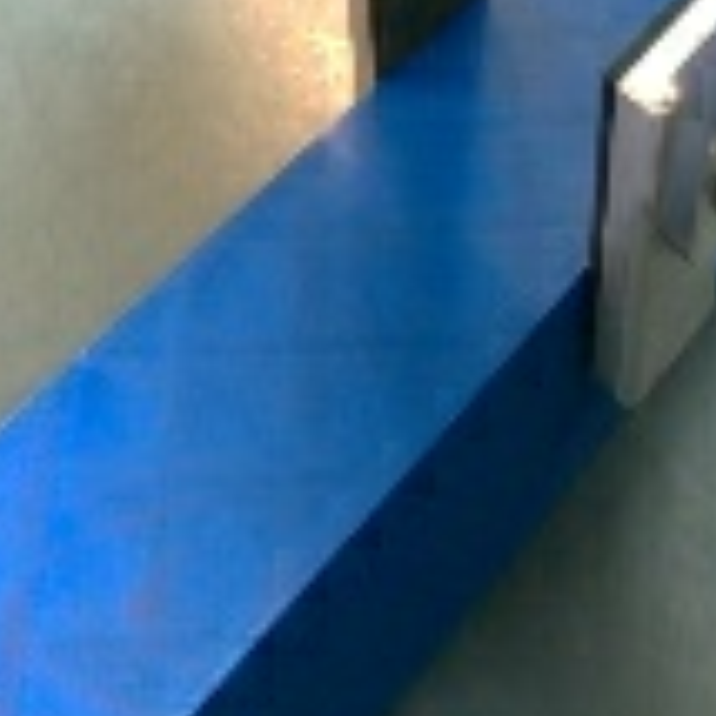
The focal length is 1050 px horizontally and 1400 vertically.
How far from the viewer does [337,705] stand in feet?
0.437

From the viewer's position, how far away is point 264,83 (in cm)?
20.2

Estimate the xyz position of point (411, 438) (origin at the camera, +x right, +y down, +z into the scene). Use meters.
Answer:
(0.007, 0.007, 0.124)

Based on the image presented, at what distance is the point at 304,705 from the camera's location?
0.417ft

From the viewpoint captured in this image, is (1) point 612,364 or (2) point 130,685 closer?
(2) point 130,685

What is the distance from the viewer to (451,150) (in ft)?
0.479

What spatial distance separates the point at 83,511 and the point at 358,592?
0.033m

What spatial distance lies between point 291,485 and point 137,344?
2.6cm

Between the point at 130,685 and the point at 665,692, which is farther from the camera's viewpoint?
the point at 665,692

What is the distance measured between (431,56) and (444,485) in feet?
0.170

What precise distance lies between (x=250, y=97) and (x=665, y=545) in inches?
3.96

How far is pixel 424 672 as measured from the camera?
5.61 inches

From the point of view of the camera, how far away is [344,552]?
11.9 centimetres

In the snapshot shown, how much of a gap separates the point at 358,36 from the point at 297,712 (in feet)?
0.240

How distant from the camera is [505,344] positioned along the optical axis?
0.422ft

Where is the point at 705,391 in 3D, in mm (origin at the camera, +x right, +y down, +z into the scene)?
(55, 4, 160)

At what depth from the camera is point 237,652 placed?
0.113 m

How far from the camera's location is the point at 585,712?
137 millimetres

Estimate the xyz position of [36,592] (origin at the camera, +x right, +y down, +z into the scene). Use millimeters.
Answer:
(-36, 20, 120)

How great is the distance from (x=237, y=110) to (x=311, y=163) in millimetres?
55
